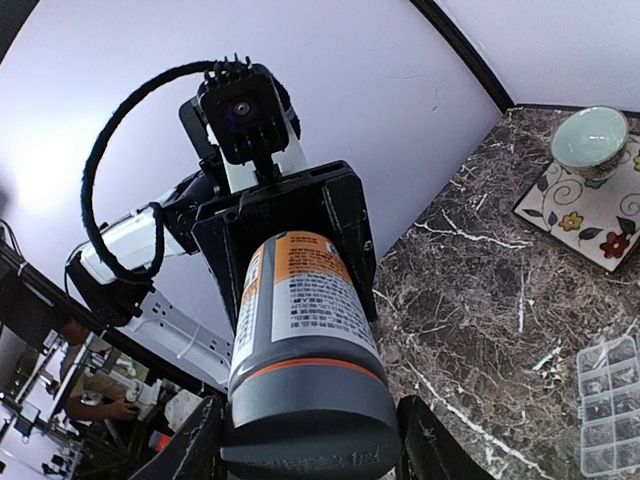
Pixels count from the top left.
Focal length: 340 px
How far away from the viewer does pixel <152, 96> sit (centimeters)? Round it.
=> 56 cm.
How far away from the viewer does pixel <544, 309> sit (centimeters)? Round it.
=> 34 cm.
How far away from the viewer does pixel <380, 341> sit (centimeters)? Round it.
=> 54 cm.
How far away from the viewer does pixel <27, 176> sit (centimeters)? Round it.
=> 55 cm.
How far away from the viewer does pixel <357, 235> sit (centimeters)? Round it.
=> 16 cm.
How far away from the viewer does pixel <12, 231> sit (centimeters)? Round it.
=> 58 cm.
